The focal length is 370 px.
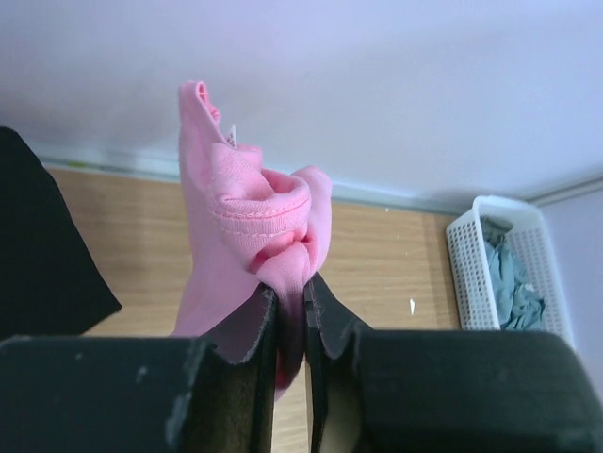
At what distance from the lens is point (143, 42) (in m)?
0.315

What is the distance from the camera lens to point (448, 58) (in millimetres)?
368

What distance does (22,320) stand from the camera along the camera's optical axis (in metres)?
0.295

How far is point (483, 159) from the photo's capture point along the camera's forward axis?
0.623 meters

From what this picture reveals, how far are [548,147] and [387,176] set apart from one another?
263 mm

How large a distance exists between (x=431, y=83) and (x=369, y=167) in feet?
0.715

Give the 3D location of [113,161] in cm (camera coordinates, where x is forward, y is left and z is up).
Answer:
(48.9, 25.1, 8.9)

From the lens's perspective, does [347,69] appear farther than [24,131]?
No

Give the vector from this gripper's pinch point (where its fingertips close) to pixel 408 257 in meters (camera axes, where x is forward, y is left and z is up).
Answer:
(0.576, -0.211, -0.038)

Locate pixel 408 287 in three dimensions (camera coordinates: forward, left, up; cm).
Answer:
(70.5, -20.2, -11.2)

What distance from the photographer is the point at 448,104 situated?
1.470ft

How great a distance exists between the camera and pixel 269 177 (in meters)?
0.134

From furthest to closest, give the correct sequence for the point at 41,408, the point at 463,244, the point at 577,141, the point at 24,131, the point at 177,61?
the point at 463,244, the point at 577,141, the point at 24,131, the point at 177,61, the point at 41,408

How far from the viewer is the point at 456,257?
2.509 feet

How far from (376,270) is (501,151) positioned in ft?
0.939

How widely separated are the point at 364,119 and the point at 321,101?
0.071m

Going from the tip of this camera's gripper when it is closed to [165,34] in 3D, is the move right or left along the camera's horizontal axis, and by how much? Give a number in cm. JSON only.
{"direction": "left", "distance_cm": 11.2}

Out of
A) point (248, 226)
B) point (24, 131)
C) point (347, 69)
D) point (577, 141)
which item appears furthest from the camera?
point (577, 141)

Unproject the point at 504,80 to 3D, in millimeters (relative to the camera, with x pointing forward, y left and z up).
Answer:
(412, -227, 166)

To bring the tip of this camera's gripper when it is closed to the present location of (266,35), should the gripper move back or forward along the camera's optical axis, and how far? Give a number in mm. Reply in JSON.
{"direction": "forward", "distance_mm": 170}

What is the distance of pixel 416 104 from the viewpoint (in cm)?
44.2

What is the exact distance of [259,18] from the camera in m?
0.301

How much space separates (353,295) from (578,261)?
52.2 centimetres

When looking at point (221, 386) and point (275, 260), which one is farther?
point (275, 260)

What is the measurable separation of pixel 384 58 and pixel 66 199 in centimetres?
40.0

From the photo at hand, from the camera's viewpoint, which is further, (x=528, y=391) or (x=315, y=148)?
(x=315, y=148)

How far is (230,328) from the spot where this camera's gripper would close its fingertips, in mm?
67
